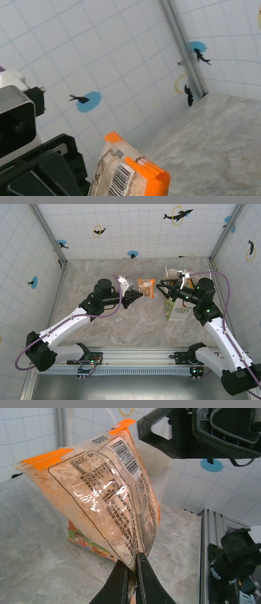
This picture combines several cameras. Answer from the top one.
**The point at (32, 19) closer than 1 m to the lens? True or false?**
True.

**Which sits in front relative to the camera, the point at (144, 61) or the point at (52, 77)? Reply in plain English.**
Comparing how far the point at (144, 61) and the point at (52, 77) are from the camera, the nearer is the point at (52, 77).

**Where along the depth axis is the point at (219, 57), counting from the camera? Reply in plain English.**
The point at (219, 57) has a depth from the camera of 0.84 m.

**Tell me the distance between the camera and the point at (81, 56). Reply in plain English.**
The distance from the camera to the point at (81, 56) is 0.80 m.

**Depth of the point at (104, 8) from the viewer? Reply in plain English.**
In this image, the depth of the point at (104, 8) is roughly 0.81 m.

**Estimate the camera's range to the point at (80, 95). Reply in plain English.**
The range from the camera to the point at (80, 95) is 0.81 m.

**How far from the point at (81, 56) is the point at (32, 19)? Reply in plain English.**
Measured point to point, the point at (32, 19) and the point at (81, 56) are 0.16 m apart.

